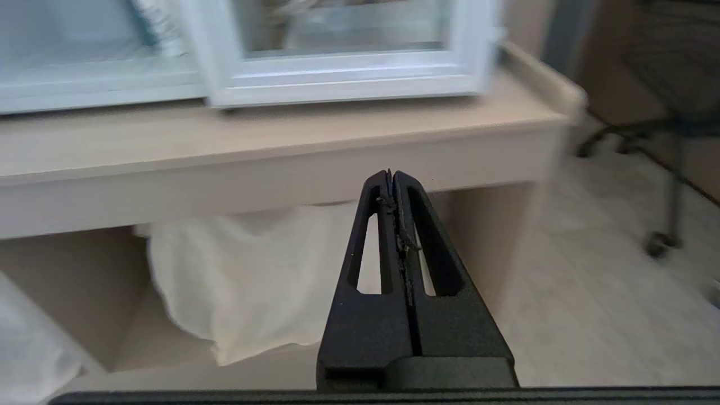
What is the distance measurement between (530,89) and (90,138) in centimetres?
61.2

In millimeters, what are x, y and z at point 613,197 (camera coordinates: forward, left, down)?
(1605, -1122, -26)

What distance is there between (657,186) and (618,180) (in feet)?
0.52

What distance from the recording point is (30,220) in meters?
0.48

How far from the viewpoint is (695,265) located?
1.33 metres

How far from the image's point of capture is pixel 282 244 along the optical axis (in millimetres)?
687

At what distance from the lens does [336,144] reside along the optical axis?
454mm

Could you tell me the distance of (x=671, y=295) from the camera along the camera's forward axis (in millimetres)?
1251

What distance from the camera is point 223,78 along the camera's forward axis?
0.47m

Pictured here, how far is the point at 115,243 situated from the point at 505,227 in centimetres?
83.5

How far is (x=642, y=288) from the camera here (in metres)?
1.27

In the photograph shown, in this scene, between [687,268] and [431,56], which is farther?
[687,268]

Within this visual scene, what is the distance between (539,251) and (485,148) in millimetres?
1076

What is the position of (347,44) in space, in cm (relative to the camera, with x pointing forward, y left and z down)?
(49.8, 1.8, -21.7)

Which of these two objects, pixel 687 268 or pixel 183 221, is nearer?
pixel 183 221

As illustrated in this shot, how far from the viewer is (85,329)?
702 mm

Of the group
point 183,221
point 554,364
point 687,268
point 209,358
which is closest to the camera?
point 183,221

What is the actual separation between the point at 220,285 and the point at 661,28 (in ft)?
6.14

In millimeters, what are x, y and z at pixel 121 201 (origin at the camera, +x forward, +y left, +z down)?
(480, 317, -2)

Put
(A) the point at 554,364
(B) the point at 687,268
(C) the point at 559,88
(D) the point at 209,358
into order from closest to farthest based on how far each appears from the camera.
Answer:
(C) the point at 559,88 → (D) the point at 209,358 → (A) the point at 554,364 → (B) the point at 687,268

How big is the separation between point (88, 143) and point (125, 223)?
0.12 meters

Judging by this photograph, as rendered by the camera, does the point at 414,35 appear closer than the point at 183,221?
Yes

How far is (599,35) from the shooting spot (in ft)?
6.50
